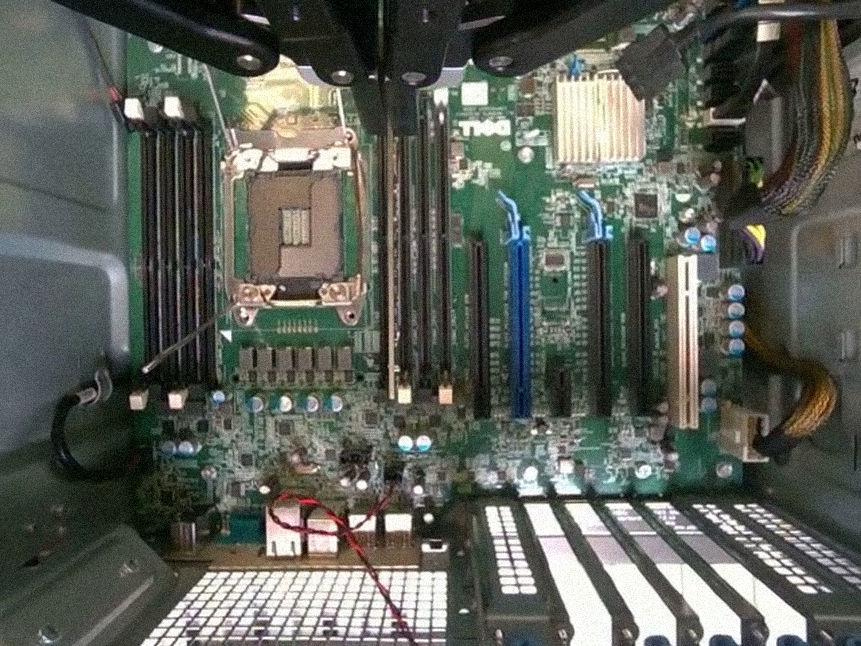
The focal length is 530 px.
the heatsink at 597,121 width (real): 4.5 centimetres
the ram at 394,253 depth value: 27.6 centimetres
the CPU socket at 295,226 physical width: 7.5 centimetres
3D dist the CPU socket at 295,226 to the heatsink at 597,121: 16.5 centimetres
